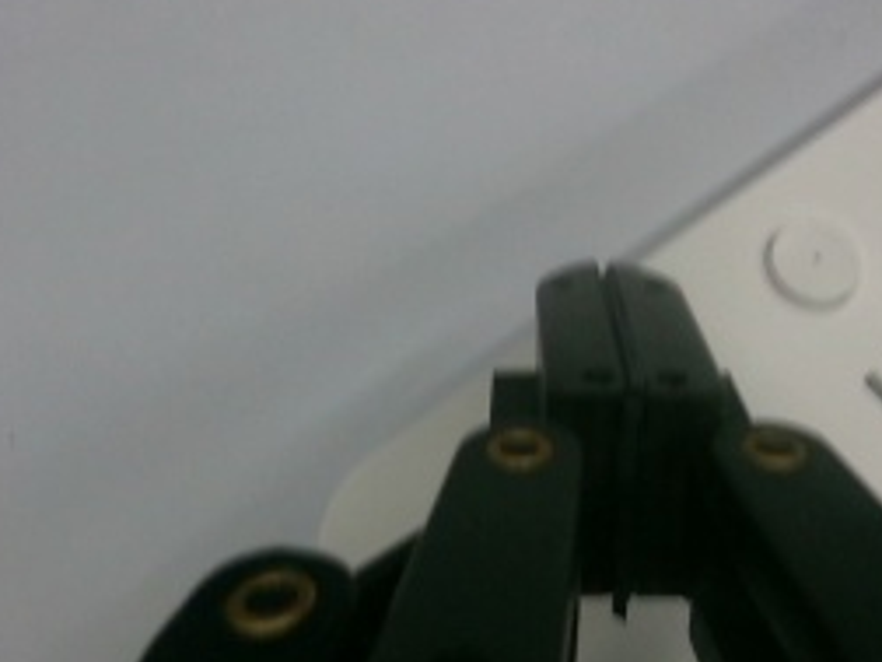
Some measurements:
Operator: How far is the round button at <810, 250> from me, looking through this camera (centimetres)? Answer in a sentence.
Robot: The range from the camera to the round button at <810, 250> is 11.9cm.
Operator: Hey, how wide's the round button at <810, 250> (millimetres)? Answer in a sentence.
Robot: The breadth of the round button at <810, 250> is about 15mm.
